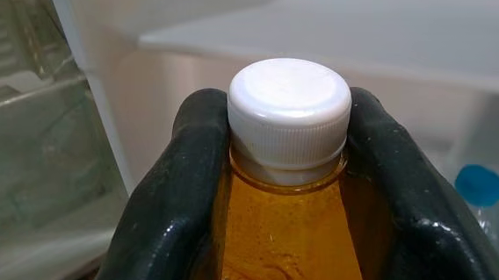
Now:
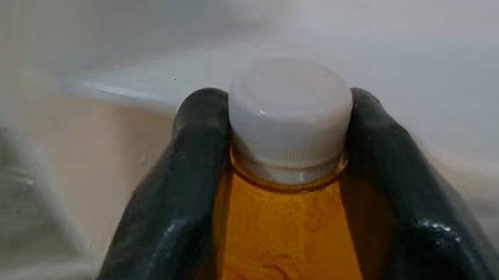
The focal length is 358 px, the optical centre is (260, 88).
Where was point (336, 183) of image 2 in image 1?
on the gripper
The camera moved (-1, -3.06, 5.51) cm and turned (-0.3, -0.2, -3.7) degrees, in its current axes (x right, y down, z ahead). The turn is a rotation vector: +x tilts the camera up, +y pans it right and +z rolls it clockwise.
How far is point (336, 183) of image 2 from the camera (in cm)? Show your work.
Same point in image 1: it moves with the camera, so can't triangulate
Depth ≈ 8.1 cm
